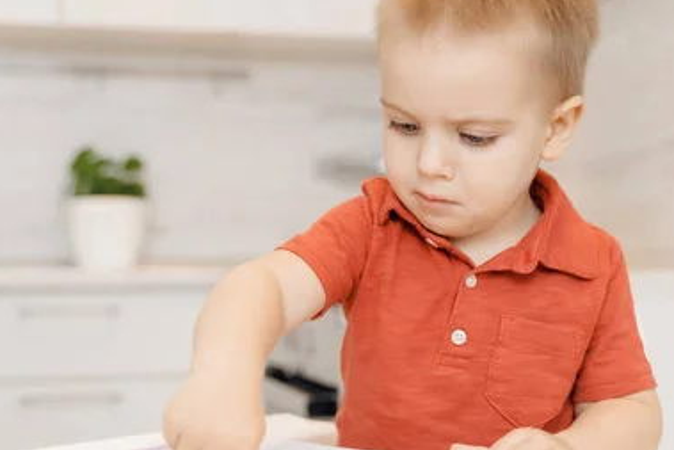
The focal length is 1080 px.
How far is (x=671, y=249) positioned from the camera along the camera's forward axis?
1.75m

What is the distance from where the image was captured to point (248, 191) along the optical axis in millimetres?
2856

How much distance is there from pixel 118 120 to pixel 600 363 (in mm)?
2056

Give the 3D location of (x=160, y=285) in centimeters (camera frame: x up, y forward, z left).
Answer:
(-13, 225, 37)

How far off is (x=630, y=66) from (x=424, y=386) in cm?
120

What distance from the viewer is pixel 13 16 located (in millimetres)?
2420

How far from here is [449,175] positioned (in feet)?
2.80

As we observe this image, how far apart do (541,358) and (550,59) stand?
0.25m

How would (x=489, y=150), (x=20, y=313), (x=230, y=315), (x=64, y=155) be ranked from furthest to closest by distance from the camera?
(x=64, y=155), (x=20, y=313), (x=489, y=150), (x=230, y=315)

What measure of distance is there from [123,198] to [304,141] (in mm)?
574

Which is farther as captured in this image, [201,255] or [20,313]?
[201,255]

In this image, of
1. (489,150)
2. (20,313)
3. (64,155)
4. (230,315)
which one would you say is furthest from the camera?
(64,155)

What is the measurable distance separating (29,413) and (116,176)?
64 cm

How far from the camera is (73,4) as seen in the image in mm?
2438

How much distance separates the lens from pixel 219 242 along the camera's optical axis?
2834 millimetres

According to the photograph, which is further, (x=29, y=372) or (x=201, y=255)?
(x=201, y=255)

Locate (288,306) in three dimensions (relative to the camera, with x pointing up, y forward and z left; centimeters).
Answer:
(-6, 82, 4)

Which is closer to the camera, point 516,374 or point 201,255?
point 516,374

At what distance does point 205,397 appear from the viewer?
0.63 metres

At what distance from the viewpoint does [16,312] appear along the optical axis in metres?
2.20

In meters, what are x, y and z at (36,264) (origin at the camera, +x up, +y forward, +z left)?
(-0.10, 2.72, 0.76)

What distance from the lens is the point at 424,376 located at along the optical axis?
0.90m

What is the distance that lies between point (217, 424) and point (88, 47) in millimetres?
2264
